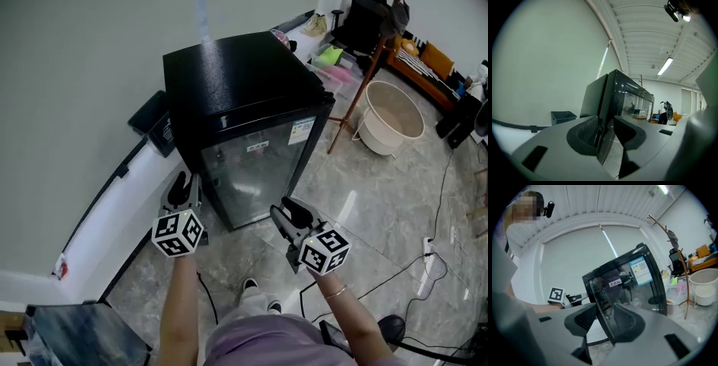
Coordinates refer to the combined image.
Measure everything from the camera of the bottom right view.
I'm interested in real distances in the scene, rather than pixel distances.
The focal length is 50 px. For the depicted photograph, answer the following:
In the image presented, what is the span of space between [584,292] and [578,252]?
80.3 cm

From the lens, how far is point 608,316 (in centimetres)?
26.3

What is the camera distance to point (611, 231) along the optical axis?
126.2cm

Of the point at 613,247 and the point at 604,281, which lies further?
the point at 613,247

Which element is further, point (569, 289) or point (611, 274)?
point (569, 289)

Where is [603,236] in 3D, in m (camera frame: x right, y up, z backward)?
(-0.055, 0.993, -1.165)

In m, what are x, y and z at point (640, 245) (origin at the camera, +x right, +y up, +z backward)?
(0.157, 0.134, -0.193)

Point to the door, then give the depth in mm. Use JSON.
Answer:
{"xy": [633, 287], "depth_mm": 216}

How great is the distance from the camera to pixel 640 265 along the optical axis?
0.200 meters

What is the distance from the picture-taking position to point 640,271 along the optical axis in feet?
0.660

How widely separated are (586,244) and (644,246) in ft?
3.873

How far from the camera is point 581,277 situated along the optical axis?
91.6 centimetres

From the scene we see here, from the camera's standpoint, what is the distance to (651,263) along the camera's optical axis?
0.179 m

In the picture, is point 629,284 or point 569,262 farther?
point 569,262

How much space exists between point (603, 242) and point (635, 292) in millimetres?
1277

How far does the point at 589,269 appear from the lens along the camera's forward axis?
3.188ft

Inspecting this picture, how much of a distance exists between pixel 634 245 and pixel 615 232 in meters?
0.644

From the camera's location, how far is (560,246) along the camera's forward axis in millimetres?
943
